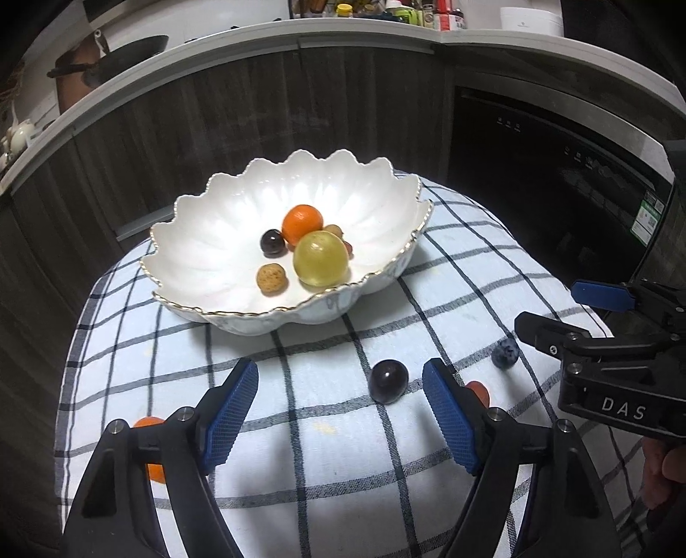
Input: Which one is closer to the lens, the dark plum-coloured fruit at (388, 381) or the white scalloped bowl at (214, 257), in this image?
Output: The dark plum-coloured fruit
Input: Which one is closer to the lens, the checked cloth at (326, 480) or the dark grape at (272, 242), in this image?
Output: The checked cloth
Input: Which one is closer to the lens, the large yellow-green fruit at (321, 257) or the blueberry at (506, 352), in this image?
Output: The blueberry
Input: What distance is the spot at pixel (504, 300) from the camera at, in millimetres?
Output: 204 mm
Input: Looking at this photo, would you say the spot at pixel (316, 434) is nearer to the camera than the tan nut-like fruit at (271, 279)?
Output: Yes
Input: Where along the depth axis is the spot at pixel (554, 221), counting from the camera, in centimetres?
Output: 40.2 cm
